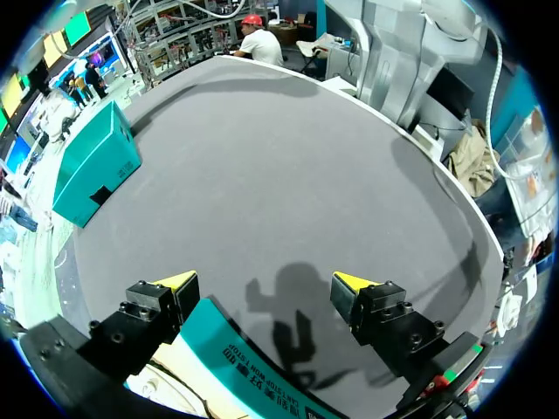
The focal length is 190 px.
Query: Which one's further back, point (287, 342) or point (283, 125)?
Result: point (283, 125)
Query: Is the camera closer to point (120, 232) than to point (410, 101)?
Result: yes
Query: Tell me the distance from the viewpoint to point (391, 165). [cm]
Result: 36.2 cm
